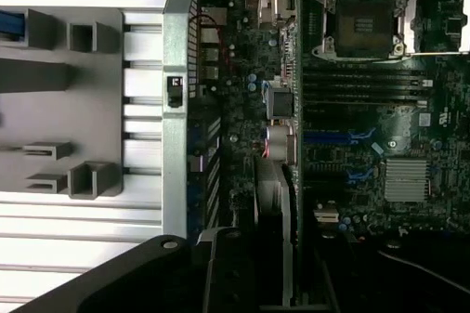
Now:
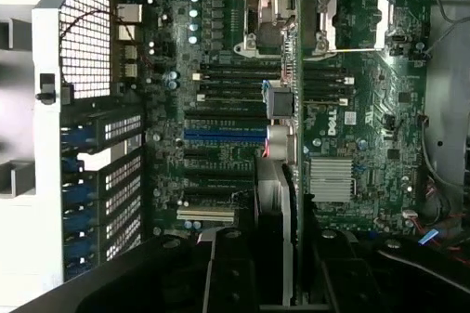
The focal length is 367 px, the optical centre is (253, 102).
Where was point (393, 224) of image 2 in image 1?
[465, 223]
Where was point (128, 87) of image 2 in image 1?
[208, 89]
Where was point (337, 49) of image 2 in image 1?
[415, 52]
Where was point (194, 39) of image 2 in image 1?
[274, 42]
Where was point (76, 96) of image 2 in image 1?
hidden
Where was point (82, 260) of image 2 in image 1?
hidden
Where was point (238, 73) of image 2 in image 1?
[315, 76]
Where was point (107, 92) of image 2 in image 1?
[194, 94]
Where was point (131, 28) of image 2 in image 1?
[215, 31]
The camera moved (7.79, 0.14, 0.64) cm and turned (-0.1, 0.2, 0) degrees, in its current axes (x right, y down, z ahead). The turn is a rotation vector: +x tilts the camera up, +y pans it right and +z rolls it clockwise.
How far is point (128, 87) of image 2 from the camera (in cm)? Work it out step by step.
In image 1: (208, 89)
Lens distortion: small
With the camera's turn undone = (208, 89) rotated by (0.1, -0.2, 0) degrees = (207, 88)
Disparity in x = 207 - 128 = 79 px
Pixels from centre = 207 - 253 = -46 px
Depth = (focal length × move right - pixels from centre × move ahead) / disparity = (367 × 7.79 - (-46) × 0.64) / 79 = (2858.93 - (-29.44)) / 79 = 2888.37 / 79 = 36.6 cm
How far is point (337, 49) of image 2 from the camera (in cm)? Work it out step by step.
In image 1: (415, 52)
Lens distortion: small
With the camera's turn undone = (415, 52) rotated by (0.1, -0.2, 0) degrees = (414, 51)
Disparity in x = 414 - 337 = 77 px
Pixels from centre = 414 - 253 = 161 px
Depth = (focal length × move right - pixels from centre × move ahead) / disparity = (367 × 7.79 - 161 × 0.64) / 77 = (2858.93 - 103.04) / 77 = 2755.89 / 77 = 35.8 cm
